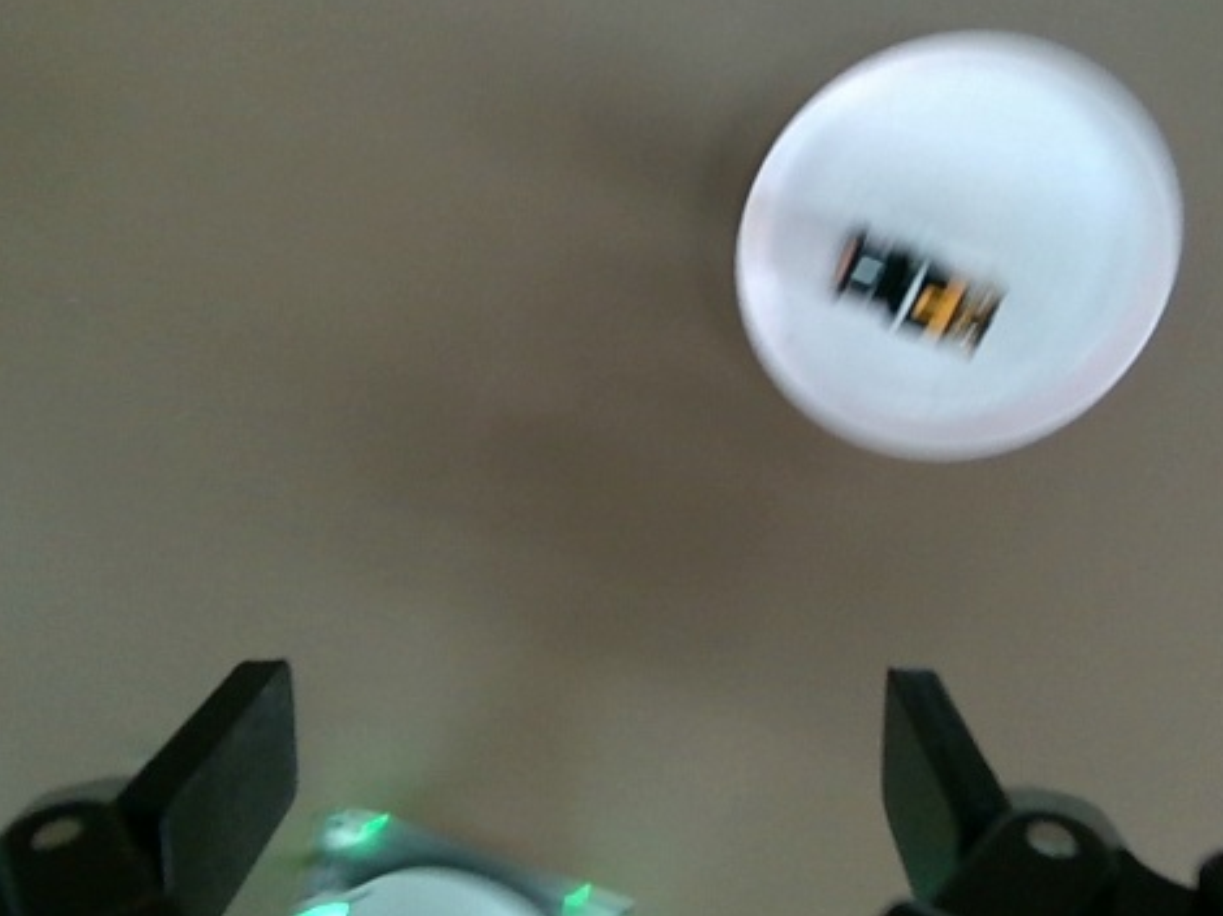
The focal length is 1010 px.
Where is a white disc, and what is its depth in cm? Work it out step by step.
Position in the image: (990, 154)
Edge pixels: (740, 247), (1180, 247)
Size in pixels = 1180 - 740 = 440 px
Physical size ~ 18.6 cm
Distance from the camera = focal length * physical size / size in pixels = 1010 * 18.6 / 440 = 42.7 cm
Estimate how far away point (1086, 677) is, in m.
0.52
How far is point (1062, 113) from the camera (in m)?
0.42
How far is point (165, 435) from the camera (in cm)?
52.9
